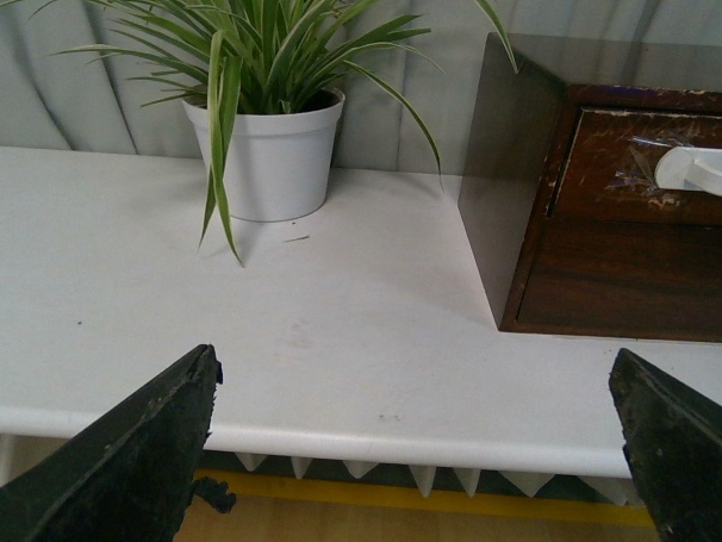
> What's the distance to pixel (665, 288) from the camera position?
0.379 metres
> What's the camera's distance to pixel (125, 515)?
0.069 metres
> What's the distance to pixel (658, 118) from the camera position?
0.307 metres
